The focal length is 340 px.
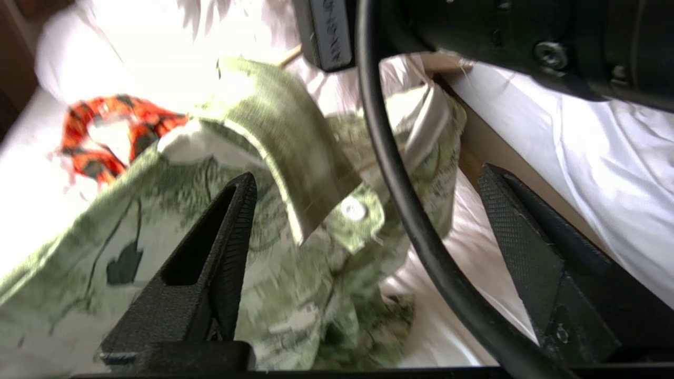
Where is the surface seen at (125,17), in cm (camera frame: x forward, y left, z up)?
(79.9, 50.1, 41.9)

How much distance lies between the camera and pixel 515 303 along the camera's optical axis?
63.4cm

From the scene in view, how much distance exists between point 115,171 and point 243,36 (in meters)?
0.429

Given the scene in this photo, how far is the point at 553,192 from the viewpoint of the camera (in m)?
1.296

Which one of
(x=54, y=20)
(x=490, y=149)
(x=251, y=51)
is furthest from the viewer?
(x=490, y=149)

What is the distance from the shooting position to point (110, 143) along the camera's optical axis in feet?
2.686

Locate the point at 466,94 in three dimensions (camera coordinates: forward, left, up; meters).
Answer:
(1.670, -0.647, 0.491)

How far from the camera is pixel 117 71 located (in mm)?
874

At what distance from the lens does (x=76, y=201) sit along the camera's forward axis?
748mm

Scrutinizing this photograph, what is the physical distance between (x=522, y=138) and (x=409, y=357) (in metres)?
1.165

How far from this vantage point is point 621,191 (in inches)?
38.41

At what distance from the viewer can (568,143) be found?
3.710ft

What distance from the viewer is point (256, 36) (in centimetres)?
80.3

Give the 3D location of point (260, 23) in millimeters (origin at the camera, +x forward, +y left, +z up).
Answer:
(808, 181, 408)

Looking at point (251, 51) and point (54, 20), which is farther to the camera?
point (54, 20)

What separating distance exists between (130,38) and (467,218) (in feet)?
3.006

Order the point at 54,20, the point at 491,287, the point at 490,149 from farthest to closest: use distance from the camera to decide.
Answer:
the point at 490,149 → the point at 54,20 → the point at 491,287

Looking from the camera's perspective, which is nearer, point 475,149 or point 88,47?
point 88,47

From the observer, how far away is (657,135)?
0.993 metres

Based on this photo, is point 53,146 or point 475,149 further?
point 475,149

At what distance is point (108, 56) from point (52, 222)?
0.455 meters

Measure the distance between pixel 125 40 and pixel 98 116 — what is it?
0.653 ft

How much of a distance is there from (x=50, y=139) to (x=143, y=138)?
1.143 ft
